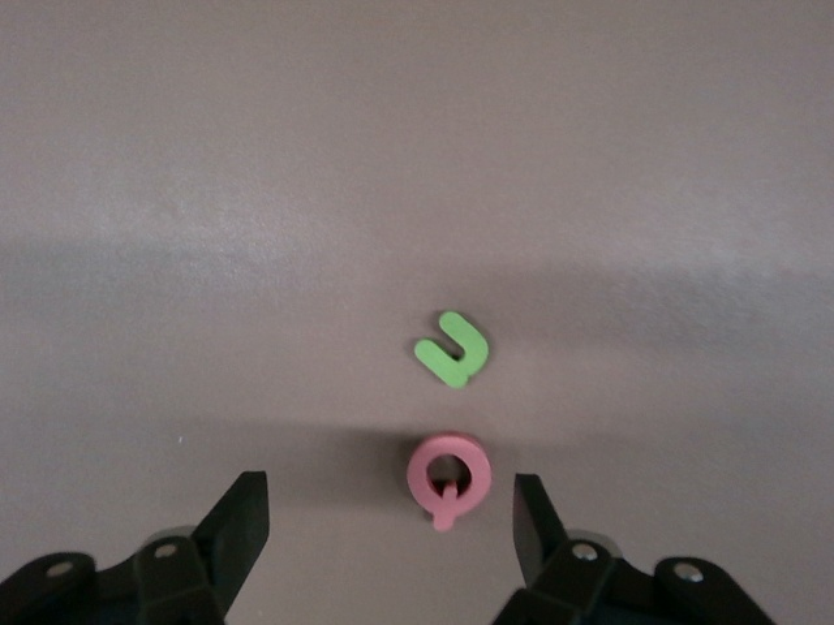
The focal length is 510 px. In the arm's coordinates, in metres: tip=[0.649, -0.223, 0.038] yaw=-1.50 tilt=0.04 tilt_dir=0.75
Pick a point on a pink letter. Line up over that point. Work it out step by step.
Pink letter: at (448, 477)
Spot straight below the gripper: (398, 464)
Offset right in the picture ≈ 0.021 m
Offset up in the picture ≈ -0.005 m
Picture right, in the arm's axes = (cos(yaw), sin(yaw)) = (cos(-1.50), sin(-1.50)) = (0.071, -0.997)
Picture up, in the arm's axes = (-sin(yaw), cos(yaw)) = (0.997, 0.071)
Move = offset right · picture right + offset up · picture up = 0.021 · (0.071, -0.997) + (-0.005) · (0.997, 0.071) = (-0.003, -0.021) m
Goal = tip + move = (0.649, -0.223) + (-0.003, -0.021) = (0.646, -0.244) m
Length of the move = √((-0.003)² + (-0.021)²) = 0.021 m
Lined up before the move (within 0.02 m)? 0.021 ≥ 0.02, so no
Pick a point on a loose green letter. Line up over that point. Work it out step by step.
Loose green letter: at (474, 350)
Spot straight below the gripper: (398, 464)
Offset right in the picture ≈ 0.031 m
Offset up in the picture ≈ 0.048 m
Picture right, in the arm's axes = (cos(yaw), sin(yaw)) = (cos(-1.50), sin(-1.50)) = (0.071, -0.997)
Picture up, in the arm's axes = (-sin(yaw), cos(yaw)) = (0.997, 0.071)
Move = offset right · picture right + offset up · picture up = 0.031 · (0.071, -0.997) + 0.048 · (0.997, 0.071) = (0.050, -0.027) m
Goal = tip + move = (0.649, -0.223) + (0.050, -0.027) = (0.699, -0.250) m
Length of the move = √(0.050² + (-0.027)²) = 0.057 m
Lined up before the move (within 0.02 m)? 0.057 ≥ 0.02, so no
